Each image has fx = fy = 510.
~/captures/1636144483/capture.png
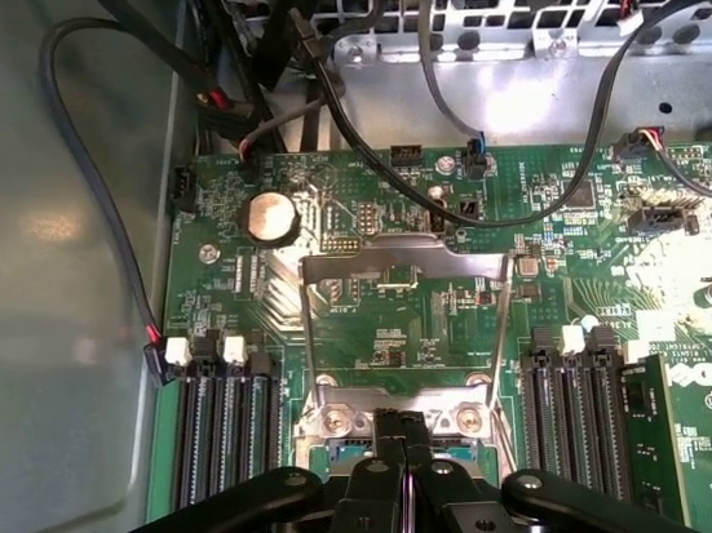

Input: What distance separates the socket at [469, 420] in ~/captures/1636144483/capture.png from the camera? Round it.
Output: 17 cm.
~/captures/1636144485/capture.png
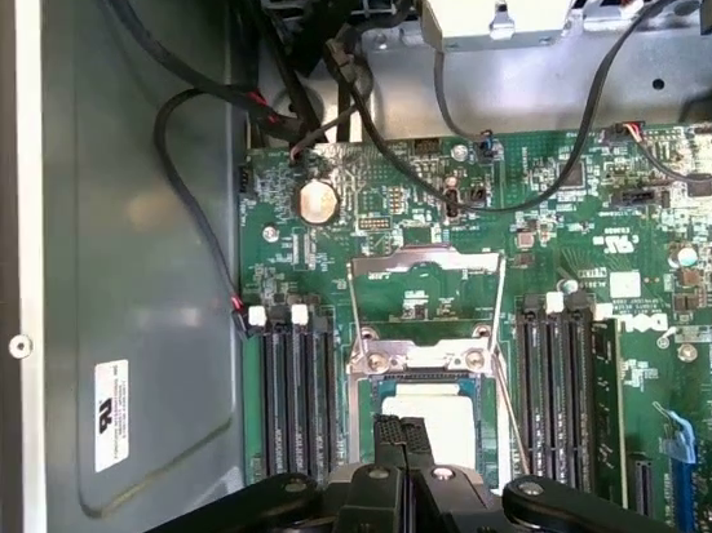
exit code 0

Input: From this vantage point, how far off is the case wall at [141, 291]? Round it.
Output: 17 cm.
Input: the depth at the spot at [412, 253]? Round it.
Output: 25 cm.
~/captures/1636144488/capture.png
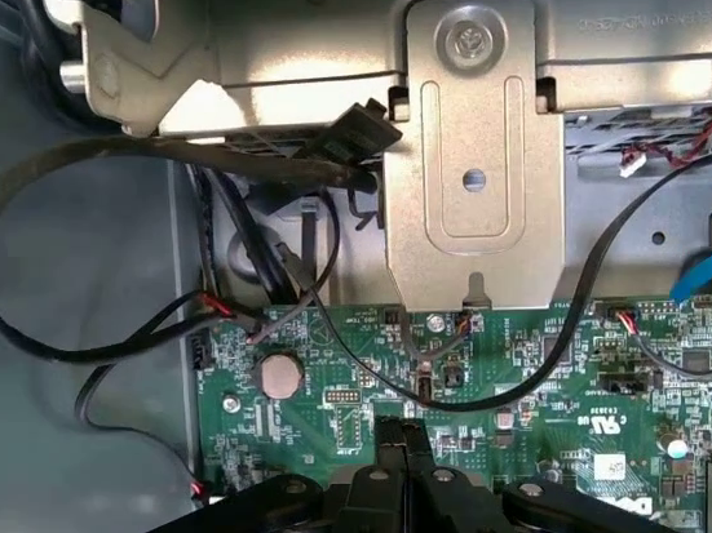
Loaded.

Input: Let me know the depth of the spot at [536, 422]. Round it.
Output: 22 cm.
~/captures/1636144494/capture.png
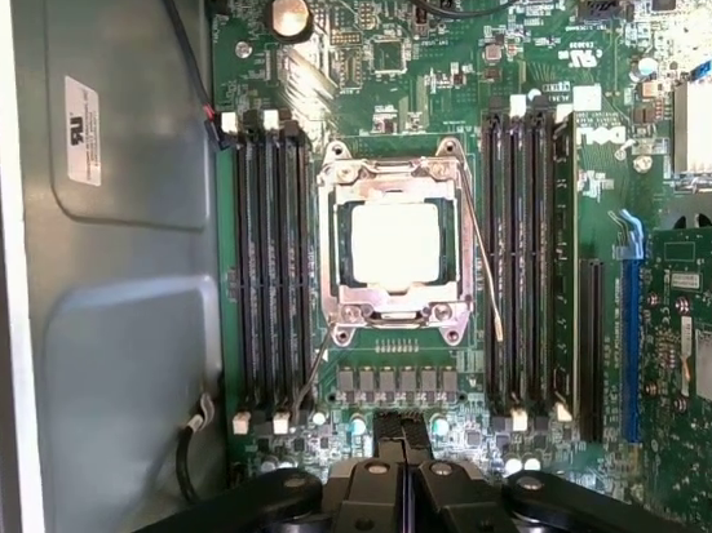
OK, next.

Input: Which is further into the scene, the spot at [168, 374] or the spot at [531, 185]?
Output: The spot at [531, 185].
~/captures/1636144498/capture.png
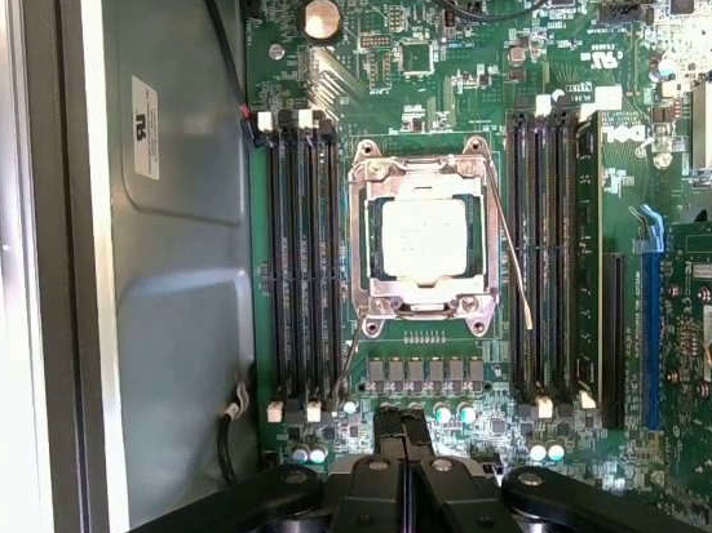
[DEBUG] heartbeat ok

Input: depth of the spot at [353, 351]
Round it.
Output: 27 cm.
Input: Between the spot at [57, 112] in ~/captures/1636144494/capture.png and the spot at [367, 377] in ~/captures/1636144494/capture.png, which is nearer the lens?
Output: The spot at [57, 112] in ~/captures/1636144494/capture.png.
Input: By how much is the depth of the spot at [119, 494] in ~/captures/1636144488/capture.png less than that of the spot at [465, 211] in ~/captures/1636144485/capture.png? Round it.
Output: 7 cm.
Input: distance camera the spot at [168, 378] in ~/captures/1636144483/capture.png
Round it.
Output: 18 cm.
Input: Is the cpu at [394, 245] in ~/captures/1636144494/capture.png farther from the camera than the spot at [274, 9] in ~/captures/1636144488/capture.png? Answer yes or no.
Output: Yes.
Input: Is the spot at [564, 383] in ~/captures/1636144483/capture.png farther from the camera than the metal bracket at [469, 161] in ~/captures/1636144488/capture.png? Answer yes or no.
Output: Yes.
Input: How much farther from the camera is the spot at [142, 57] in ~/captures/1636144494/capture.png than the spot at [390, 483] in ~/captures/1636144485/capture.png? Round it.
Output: 9 cm.
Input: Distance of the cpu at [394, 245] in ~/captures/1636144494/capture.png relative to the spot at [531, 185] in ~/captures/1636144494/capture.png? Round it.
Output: 7 cm.
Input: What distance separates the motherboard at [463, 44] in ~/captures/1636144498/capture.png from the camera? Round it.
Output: 26 cm.
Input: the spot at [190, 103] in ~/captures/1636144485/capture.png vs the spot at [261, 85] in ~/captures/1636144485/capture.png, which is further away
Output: The spot at [261, 85] in ~/captures/1636144485/capture.png.
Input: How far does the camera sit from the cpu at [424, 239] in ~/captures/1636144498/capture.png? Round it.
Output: 26 cm.
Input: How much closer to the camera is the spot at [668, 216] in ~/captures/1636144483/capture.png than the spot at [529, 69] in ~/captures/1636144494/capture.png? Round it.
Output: 6 cm.
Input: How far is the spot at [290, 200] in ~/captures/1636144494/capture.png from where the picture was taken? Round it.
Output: 26 cm.
